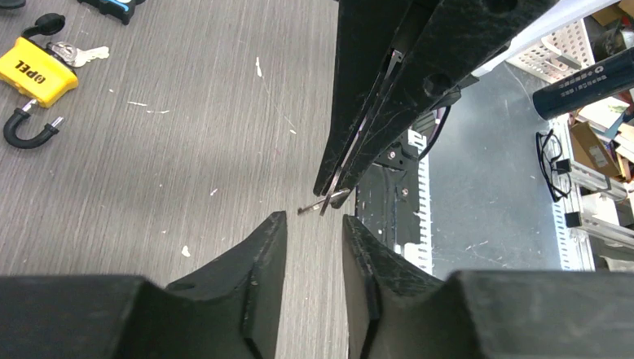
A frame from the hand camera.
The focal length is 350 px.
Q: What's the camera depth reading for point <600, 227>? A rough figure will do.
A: 0.71 m
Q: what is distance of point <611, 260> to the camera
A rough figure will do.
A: 0.87 m
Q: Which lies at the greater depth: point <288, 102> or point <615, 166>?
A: Point <615, 166>
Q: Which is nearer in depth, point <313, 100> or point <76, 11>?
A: Point <76, 11>
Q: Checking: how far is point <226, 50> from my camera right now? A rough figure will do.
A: 0.42 m
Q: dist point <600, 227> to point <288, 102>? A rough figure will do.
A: 0.70 m
